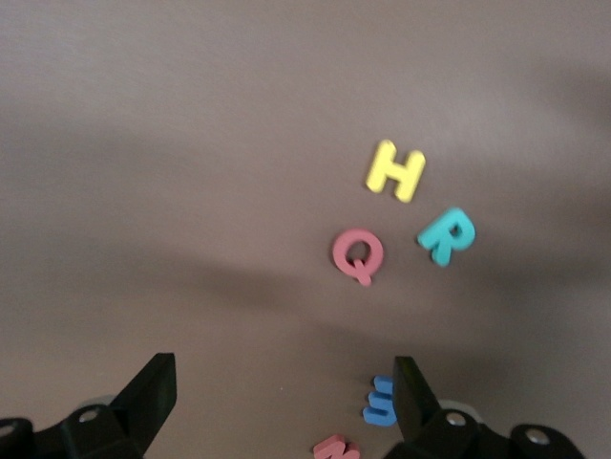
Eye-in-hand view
**Question:** How broad is the teal letter at (451, 231) (millimetres)? Format: JSON
**Answer:** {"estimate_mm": 32}

**Question:** Give me the depth of the teal letter at (451, 231). Use millimetres. Format: JSON
**Answer:** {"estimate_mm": 252}

